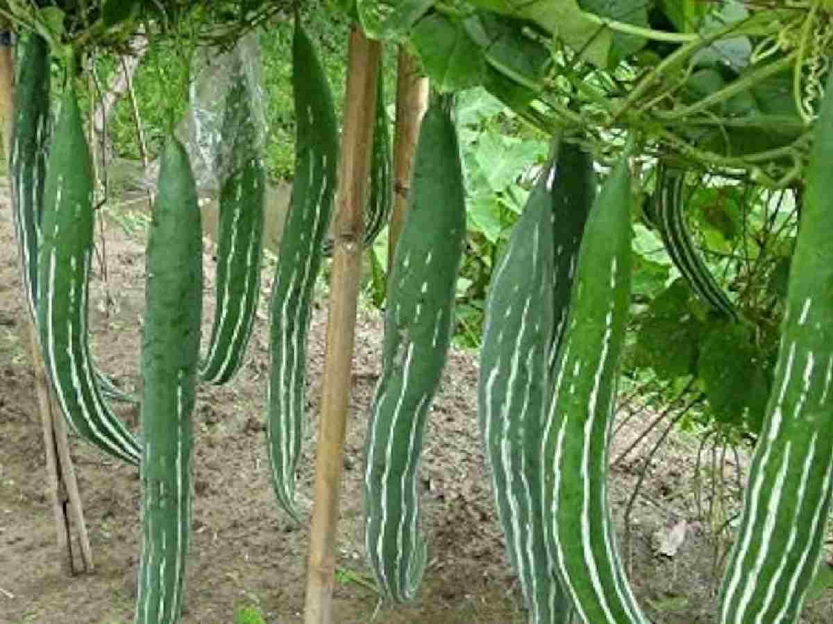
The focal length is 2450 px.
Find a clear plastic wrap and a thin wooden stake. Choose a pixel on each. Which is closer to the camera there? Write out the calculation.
Clear plastic wrap: pixel (223, 112), depth ~ 289.3 cm
Thin wooden stake: pixel (405, 139), depth ~ 340.3 cm
Comparison: 289.3 < 340.3
Closer: clear plastic wrap
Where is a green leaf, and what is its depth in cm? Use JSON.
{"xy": [733, 374], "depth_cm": 321.9}
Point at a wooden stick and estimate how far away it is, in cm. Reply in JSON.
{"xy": [53, 462], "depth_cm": 354.1}
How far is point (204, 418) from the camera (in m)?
4.170
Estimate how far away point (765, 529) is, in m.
2.094
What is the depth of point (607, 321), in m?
2.219
